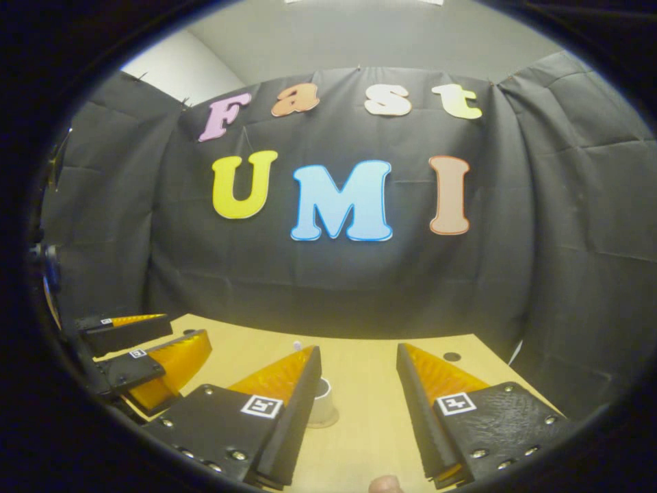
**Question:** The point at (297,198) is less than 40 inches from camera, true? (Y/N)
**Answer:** Y.

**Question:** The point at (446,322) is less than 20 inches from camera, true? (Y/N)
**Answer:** N.

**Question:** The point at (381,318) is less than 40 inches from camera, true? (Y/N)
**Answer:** Y.

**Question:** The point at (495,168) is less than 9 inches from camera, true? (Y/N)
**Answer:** N.

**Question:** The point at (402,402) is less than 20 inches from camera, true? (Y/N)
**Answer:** Y.

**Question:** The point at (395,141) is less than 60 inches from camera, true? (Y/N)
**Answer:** Y.

